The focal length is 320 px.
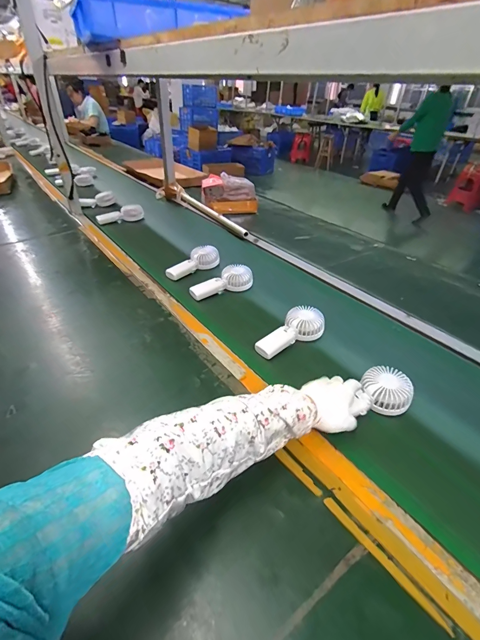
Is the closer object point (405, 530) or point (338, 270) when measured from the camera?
point (405, 530)

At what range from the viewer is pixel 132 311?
0.79 meters

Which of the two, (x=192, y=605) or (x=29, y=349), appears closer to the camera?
(x=192, y=605)

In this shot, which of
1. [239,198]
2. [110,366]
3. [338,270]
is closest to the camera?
[110,366]

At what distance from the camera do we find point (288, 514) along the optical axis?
42.5cm

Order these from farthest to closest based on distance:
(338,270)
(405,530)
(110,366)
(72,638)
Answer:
(338,270), (110,366), (405,530), (72,638)

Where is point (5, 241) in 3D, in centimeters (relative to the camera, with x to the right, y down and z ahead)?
(-77.2, -25.9, 106.6)

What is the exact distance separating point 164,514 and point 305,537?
20.7 centimetres

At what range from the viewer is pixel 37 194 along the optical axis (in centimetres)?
148.5

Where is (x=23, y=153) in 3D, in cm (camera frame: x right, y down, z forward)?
(-149.3, -115.0, 224.1)

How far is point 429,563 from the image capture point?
390 mm

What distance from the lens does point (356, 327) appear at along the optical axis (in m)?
0.78

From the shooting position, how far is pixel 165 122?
137.7 centimetres

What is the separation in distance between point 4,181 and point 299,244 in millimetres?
1444

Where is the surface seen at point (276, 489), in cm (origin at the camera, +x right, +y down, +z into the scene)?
(5.1, 23.6, 45.0)

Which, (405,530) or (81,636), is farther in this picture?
(405,530)

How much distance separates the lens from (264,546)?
1.307 ft

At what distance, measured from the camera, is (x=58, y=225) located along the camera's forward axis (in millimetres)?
1210

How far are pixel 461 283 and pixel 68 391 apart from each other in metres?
1.06

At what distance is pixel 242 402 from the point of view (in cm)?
41.3

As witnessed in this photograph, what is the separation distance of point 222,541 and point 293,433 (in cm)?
16.0

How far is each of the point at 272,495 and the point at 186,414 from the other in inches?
7.54

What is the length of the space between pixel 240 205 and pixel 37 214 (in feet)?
2.69
